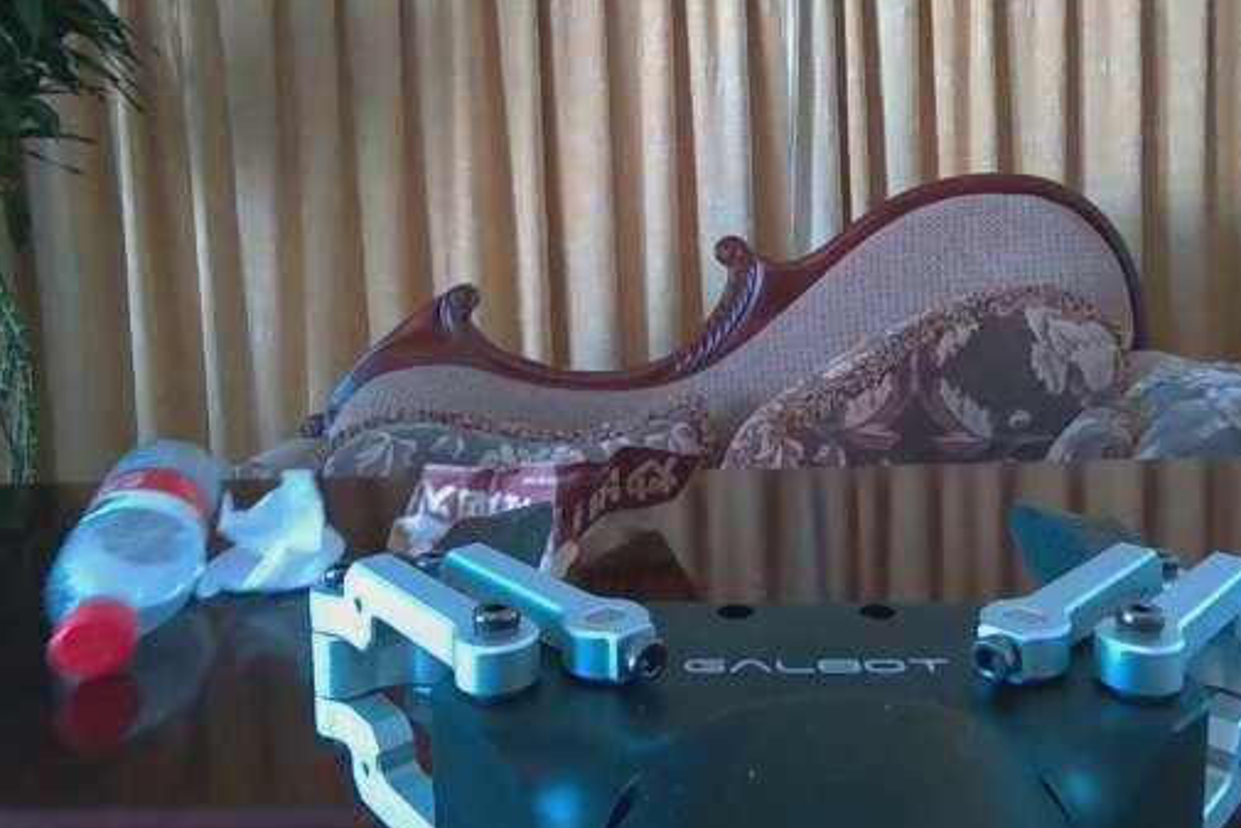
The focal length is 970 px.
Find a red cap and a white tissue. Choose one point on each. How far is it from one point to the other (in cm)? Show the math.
Red cap: pixel (94, 637), depth ≈ 43.1 cm
White tissue: pixel (286, 544), depth ≈ 53.8 cm
Offset in the image plane ≈ 4.0 cm
Depth offset = 53.8 − 43.1 = 10.7 cm
Total distance = √(offset in the image plane² + depth offset²) = √(4.0² + 10.7²) = 11.4 cm
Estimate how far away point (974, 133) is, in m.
2.435
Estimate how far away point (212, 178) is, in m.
2.489
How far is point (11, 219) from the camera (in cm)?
200.8
